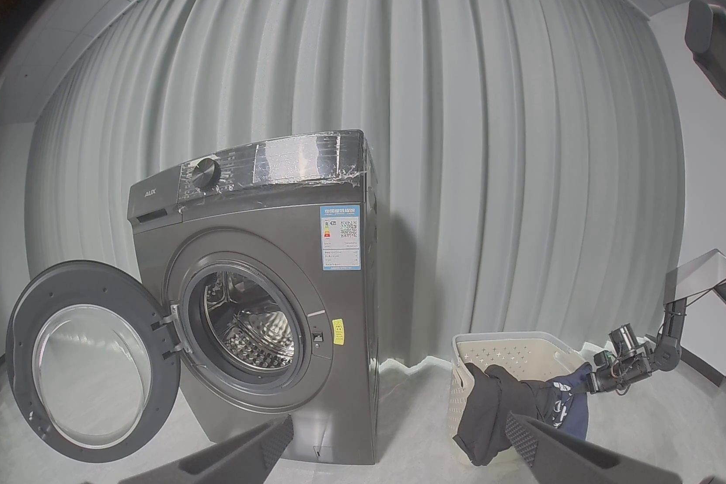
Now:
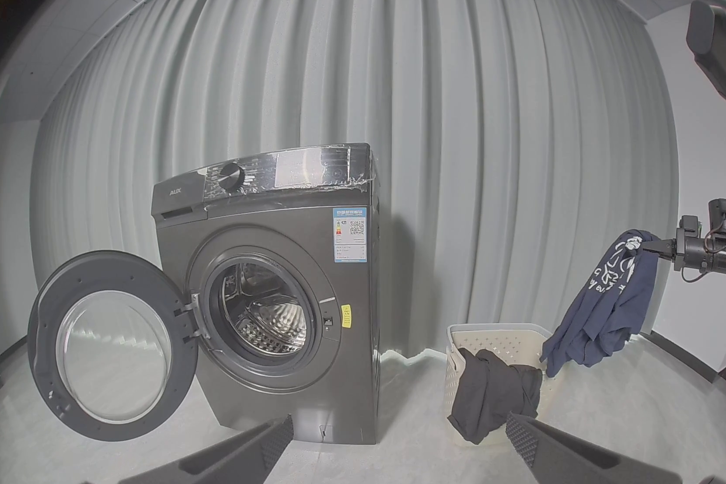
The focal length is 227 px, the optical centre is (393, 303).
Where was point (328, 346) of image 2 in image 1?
[319, 364]
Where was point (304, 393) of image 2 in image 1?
[295, 413]
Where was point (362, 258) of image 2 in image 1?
[355, 265]
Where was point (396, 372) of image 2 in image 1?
[396, 382]
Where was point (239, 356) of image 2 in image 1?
[223, 372]
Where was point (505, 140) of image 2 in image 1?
[511, 134]
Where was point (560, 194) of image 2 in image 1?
[568, 192]
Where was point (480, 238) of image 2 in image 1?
[485, 239]
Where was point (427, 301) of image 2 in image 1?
[429, 307]
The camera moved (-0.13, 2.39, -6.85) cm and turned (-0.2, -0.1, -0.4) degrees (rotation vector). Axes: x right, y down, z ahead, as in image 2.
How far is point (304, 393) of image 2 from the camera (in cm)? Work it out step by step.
Same point in image 1: (295, 413)
Lens distortion: too large to triangulate
Depth ~ 58.2 cm
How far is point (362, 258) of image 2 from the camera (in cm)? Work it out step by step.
Same point in image 1: (355, 265)
Lens distortion: small
With the camera's turn undone = (355, 265) rotated by (0.2, 0.1, 0.4) degrees = (356, 264)
Disparity in x = 356 - 362 = -6 px, too small to triangulate
Depth ~ 45.6 cm
